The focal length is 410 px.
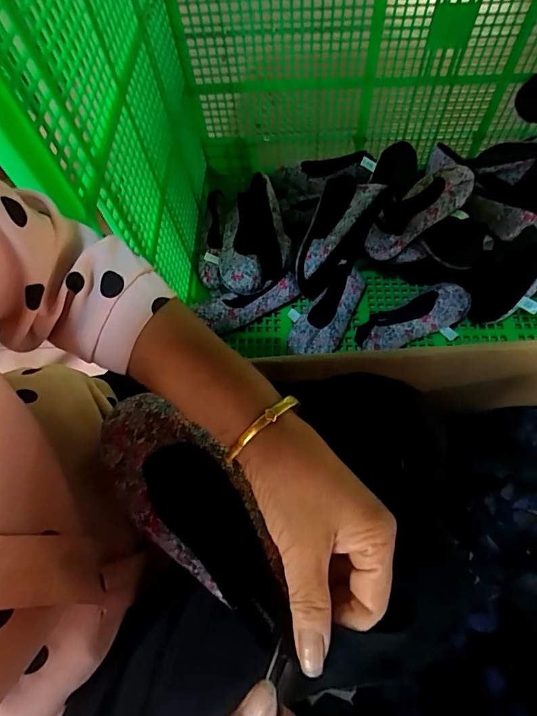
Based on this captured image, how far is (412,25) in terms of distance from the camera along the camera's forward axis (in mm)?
683

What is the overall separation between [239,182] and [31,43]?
2.112ft

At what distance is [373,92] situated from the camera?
2.560 feet

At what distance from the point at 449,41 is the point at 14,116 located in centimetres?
72.5

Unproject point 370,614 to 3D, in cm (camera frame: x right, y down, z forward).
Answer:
(5.3, 13.1, 21.4)

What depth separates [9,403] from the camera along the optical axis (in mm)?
258

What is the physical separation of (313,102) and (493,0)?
1.089 feet

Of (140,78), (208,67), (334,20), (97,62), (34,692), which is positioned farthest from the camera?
(208,67)

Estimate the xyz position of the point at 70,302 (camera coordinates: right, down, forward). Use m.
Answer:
(-0.129, -0.037, 0.275)

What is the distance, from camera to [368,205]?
745mm

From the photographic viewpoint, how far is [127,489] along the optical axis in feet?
1.03

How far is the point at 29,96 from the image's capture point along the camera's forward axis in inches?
13.86

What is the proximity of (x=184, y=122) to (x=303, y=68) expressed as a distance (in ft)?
0.81

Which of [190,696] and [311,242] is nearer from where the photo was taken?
[190,696]

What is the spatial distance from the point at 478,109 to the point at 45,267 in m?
0.92

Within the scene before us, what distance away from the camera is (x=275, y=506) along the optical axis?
213 millimetres

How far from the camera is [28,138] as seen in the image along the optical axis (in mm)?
343

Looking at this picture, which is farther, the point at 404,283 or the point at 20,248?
the point at 404,283

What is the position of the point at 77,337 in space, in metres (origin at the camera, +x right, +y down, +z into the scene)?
(-0.125, -0.014, 0.275)

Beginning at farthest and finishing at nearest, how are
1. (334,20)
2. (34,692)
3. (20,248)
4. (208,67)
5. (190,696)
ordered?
(208,67) → (334,20) → (190,696) → (34,692) → (20,248)

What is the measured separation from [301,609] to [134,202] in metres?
0.53

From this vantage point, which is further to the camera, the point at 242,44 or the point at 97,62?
the point at 242,44

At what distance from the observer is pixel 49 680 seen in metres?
0.27
